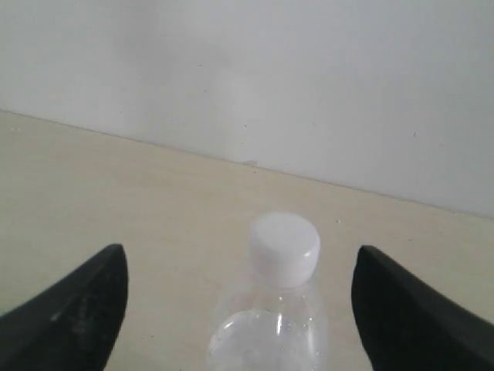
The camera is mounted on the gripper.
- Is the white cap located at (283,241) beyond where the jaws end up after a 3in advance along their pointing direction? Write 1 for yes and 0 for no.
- 0
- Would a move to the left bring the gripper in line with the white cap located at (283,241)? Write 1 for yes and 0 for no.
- 0
